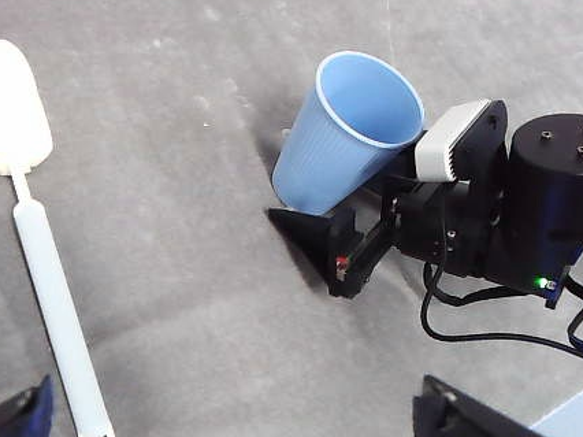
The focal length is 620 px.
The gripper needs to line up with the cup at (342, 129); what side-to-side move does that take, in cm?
6.7 cm to the right
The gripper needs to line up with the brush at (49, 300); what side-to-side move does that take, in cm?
11.0 cm to the left
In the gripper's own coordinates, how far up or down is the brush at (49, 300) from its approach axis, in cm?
7.2 cm down
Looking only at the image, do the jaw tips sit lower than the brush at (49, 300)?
yes
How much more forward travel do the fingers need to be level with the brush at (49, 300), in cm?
about 22.5 cm
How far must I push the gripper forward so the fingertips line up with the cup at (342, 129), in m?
about 0.284 m
